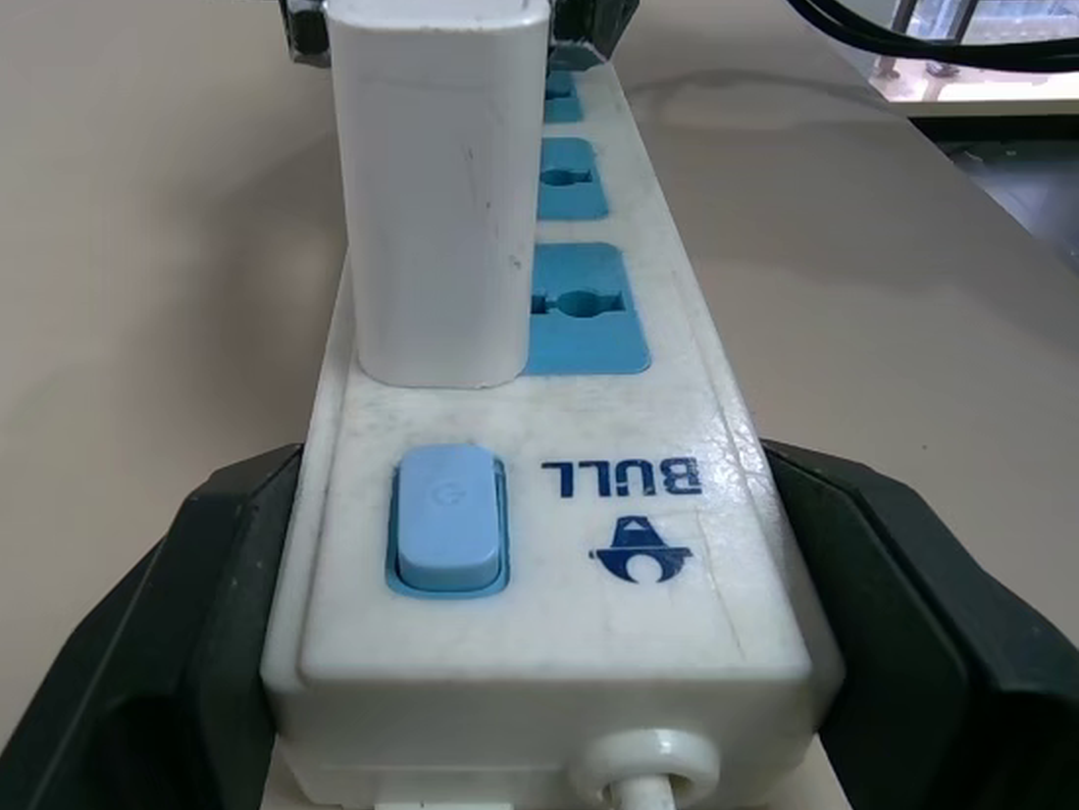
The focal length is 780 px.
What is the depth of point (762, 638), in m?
0.07
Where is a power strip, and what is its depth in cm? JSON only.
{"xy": [650, 638], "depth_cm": 7.4}
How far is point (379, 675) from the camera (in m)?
0.07
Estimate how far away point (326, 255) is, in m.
0.18
